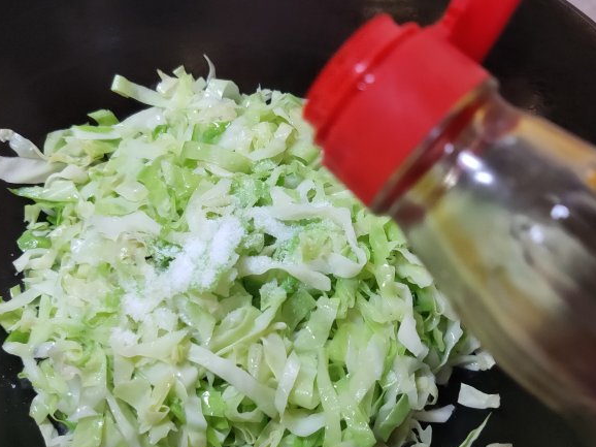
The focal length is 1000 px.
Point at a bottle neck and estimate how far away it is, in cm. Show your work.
Location: (437, 150)
Edges: (382, 213), (496, 82)
Size in the image = sqrt((496 - 382)^2 + (213 - 82)^2) = 174 px
Actual size: about 3.3 cm
Distance = focal length * actual size / size in the image = 1000 * 3.3 / 174 = 19.0 cm
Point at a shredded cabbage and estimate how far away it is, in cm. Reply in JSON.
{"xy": [219, 308], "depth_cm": 30.9}
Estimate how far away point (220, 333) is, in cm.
30.7
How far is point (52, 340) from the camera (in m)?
0.321
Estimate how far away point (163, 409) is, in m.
0.300
